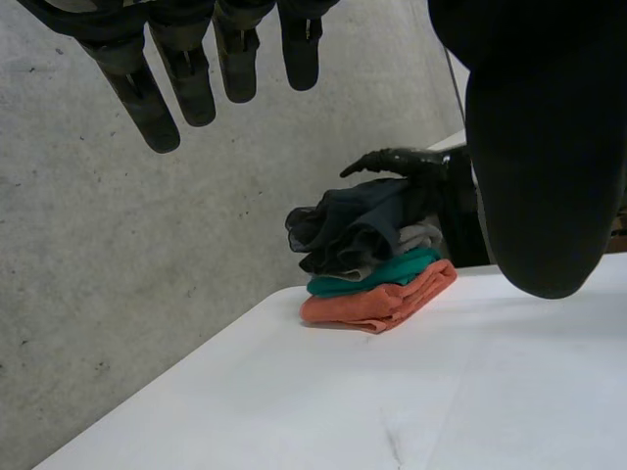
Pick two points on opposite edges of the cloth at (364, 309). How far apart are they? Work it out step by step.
True size ≈ 23.3 cm
Edges: (317, 323), (449, 285)
Apparent size = √((449 − 317)² + (323 − 285)²) = 137 px
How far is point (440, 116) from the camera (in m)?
2.168
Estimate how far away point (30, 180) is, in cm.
59.5
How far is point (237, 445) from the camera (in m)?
0.430
